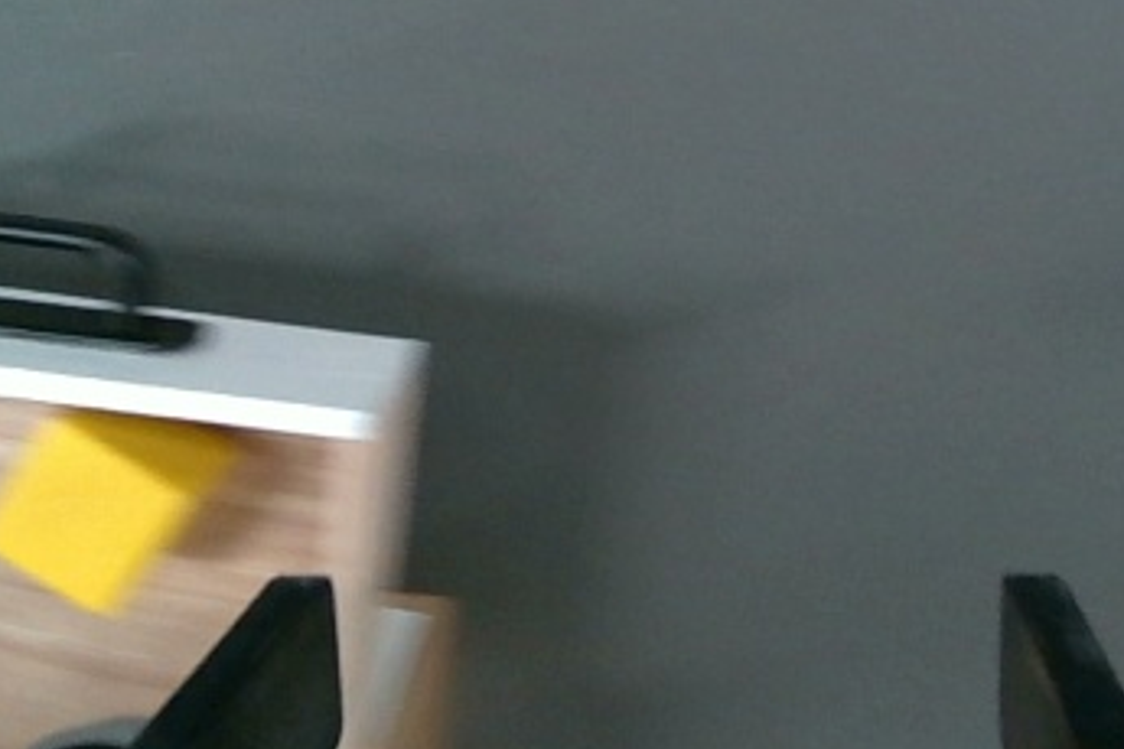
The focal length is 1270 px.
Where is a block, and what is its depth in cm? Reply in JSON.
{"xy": [105, 490], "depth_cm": 38.5}
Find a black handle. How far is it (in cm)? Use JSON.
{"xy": [118, 314], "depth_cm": 40.3}
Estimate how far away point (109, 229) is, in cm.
52.8
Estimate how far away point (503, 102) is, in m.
0.53
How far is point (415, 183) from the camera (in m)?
0.53
